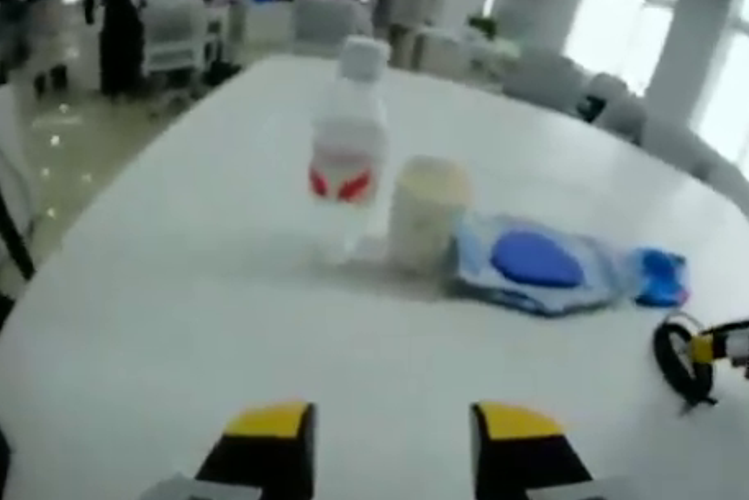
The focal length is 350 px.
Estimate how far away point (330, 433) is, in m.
0.183
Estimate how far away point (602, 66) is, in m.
2.800
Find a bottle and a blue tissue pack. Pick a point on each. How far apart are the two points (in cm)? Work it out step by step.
Bottle: at (349, 138), depth ≈ 21.6 cm
Blue tissue pack: at (517, 263), depth ≈ 31.4 cm
Difference across the image ≈ 16.8 cm
Depth difference = 31.4 - 21.6 = 9.8 cm
Distance = √(difference across the image² + depth difference²) = √(16.8² + 9.8²) = 19.4 cm
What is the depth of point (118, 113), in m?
2.222
